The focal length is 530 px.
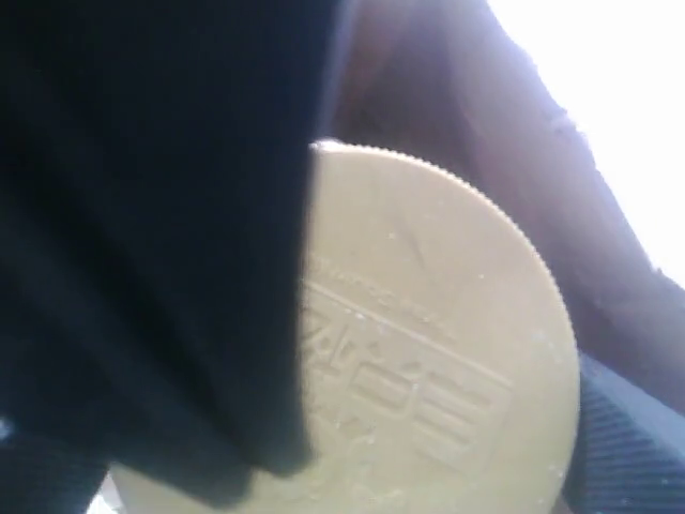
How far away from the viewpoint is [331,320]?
3.09 inches
